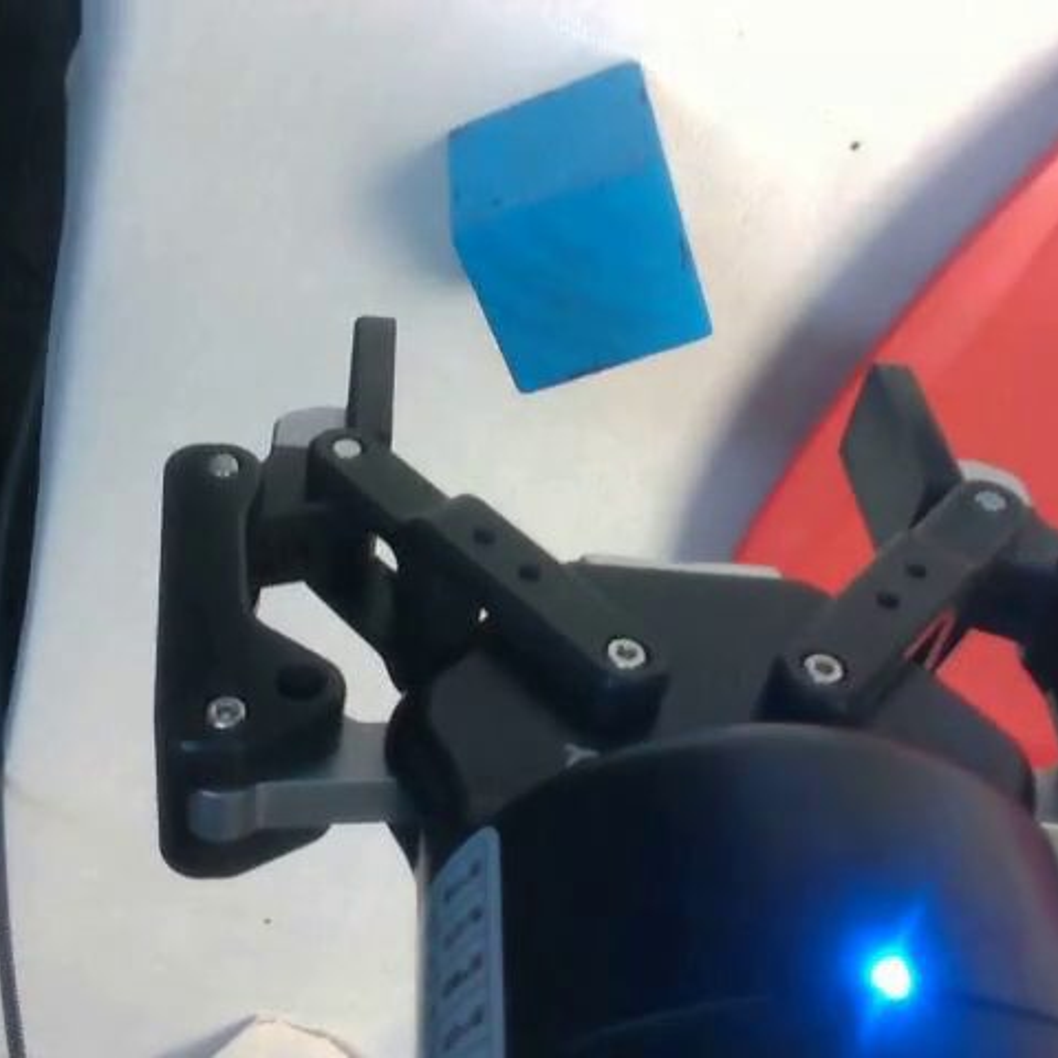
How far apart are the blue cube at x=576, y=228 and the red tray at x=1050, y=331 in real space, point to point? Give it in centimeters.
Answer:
16.0
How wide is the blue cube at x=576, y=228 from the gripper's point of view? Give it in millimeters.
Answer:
50
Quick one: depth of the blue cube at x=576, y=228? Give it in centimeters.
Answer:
29.9
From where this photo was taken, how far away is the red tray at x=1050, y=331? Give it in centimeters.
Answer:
37.6
